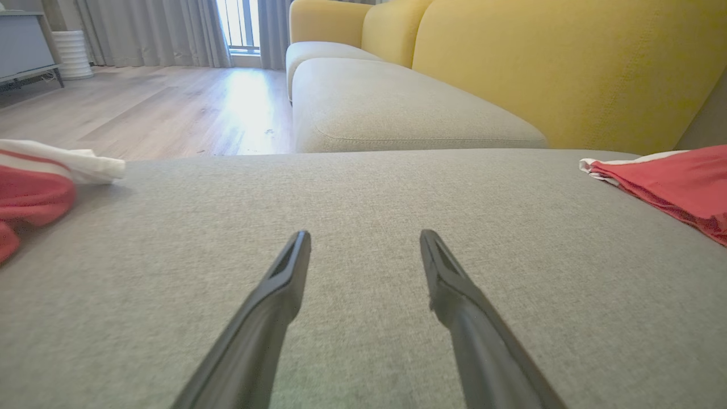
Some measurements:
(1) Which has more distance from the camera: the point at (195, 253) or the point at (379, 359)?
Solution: The point at (195, 253).
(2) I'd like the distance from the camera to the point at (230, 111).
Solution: Approximately 67.2 inches.
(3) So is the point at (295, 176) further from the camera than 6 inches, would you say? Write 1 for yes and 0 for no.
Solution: 1
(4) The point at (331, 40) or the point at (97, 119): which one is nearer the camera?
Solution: The point at (97, 119).
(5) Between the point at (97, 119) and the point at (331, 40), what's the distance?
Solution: Approximately 70.7 inches.
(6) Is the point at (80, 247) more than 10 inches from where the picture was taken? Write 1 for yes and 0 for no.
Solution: 0
